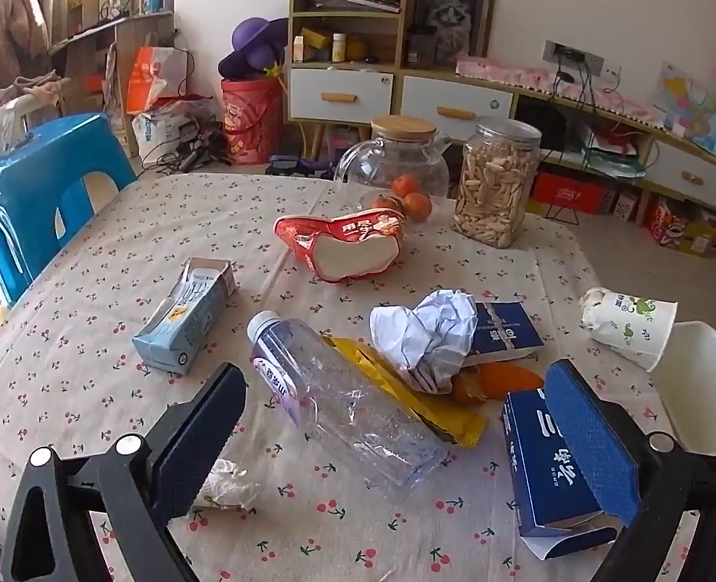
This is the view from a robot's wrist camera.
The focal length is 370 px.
- the red snack bag @ <342, 242> vs the light blue carton @ <184, 314> nearer: the light blue carton
- which farther the yellow wrapper @ <418, 400> or the cherry-print tablecloth @ <342, 544>: the yellow wrapper
- the small crumpled wrapper @ <222, 484> or the spot at pixel <271, 279> farther away: the spot at pixel <271, 279>
- the spot at pixel <443, 264> camera distance: 17 inches
- shallower of the blue box @ <552, 466> and the tipped paper cup @ <629, 326>: the blue box
